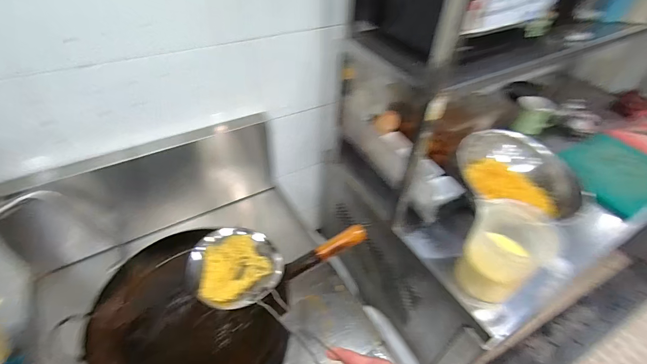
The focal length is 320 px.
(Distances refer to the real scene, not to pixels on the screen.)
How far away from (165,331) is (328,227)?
2.440ft

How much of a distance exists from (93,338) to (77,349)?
0.03 metres

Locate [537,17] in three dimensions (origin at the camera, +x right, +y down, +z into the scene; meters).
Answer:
(0.497, -0.382, 0.747)

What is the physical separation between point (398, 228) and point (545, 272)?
1.162 ft

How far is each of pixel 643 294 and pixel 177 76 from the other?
2.30 m

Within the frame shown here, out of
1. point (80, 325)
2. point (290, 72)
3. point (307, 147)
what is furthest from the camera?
point (307, 147)

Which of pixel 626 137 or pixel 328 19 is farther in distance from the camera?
pixel 626 137

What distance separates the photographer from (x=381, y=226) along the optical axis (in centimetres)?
102.3

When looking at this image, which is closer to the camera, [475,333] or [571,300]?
[475,333]

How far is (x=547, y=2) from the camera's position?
2.367 ft

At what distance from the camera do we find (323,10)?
0.85 metres

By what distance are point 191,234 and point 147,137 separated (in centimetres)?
33.0

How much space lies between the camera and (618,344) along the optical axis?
1.51 meters

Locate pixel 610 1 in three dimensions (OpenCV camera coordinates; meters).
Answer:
(0.849, -0.534, 0.950)

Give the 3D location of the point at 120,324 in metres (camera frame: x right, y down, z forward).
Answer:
(-0.404, 0.283, 0.640)

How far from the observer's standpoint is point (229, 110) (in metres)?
0.99

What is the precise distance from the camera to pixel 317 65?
0.95 m

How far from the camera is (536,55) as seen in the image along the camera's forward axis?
0.92 meters

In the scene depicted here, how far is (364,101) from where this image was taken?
105.9cm

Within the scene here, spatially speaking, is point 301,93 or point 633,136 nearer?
point 301,93

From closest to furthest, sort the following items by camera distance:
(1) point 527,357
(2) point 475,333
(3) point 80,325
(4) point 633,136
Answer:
(3) point 80,325, (2) point 475,333, (4) point 633,136, (1) point 527,357

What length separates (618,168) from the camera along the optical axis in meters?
1.10

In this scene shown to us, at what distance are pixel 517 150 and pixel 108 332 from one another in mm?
1137
